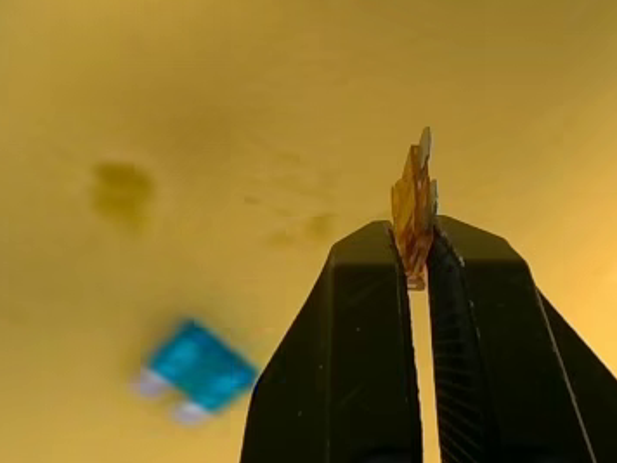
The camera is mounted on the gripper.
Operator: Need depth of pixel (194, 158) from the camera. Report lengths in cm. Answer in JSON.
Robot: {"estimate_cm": 10.9}
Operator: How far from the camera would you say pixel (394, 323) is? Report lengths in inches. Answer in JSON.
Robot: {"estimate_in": 2.8}
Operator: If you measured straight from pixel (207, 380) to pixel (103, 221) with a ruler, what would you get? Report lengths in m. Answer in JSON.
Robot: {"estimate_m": 0.034}
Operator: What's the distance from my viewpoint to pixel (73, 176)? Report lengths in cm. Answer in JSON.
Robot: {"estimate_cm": 10.8}
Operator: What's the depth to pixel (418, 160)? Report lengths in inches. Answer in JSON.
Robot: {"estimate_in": 4.3}
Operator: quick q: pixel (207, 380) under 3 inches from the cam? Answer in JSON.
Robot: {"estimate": false}
